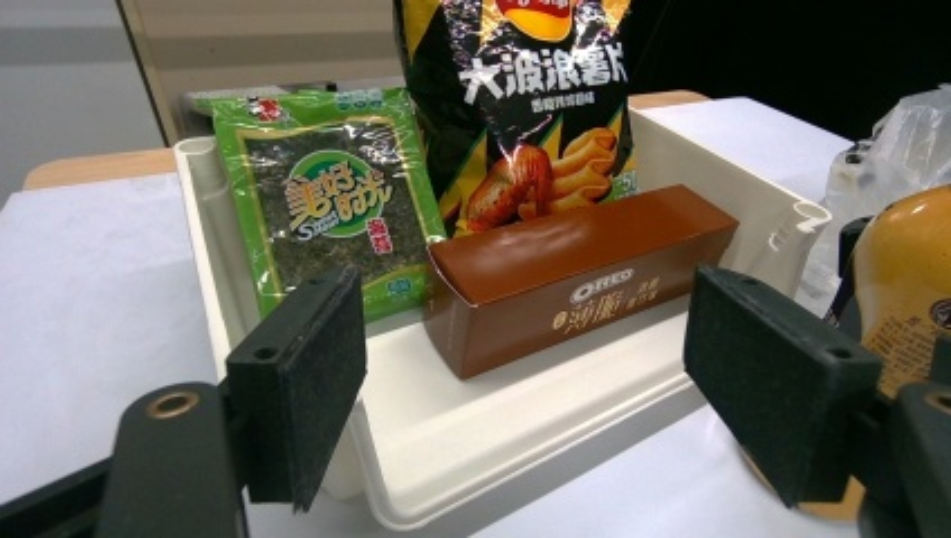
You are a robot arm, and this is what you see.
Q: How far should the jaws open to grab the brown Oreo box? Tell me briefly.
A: 66mm
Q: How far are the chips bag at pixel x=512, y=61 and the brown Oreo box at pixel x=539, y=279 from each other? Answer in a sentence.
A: That's roughly 116mm.
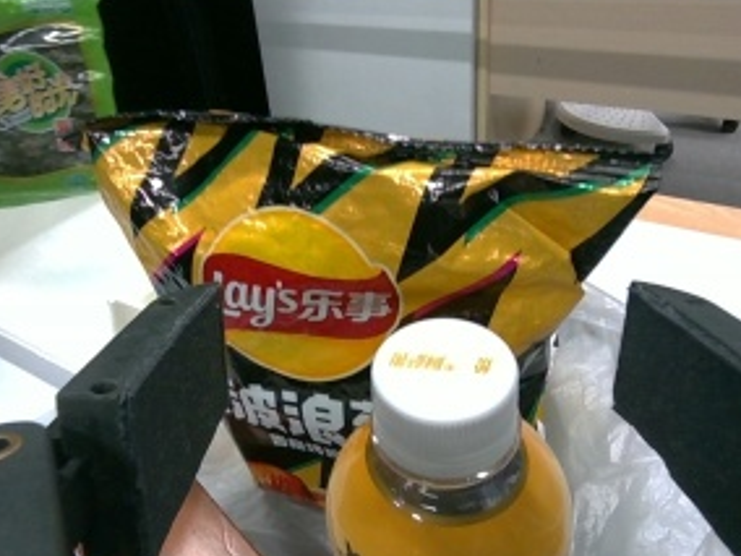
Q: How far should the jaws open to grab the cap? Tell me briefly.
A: 27mm
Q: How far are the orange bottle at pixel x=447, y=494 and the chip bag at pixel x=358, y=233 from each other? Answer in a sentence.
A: That's roughly 65mm.
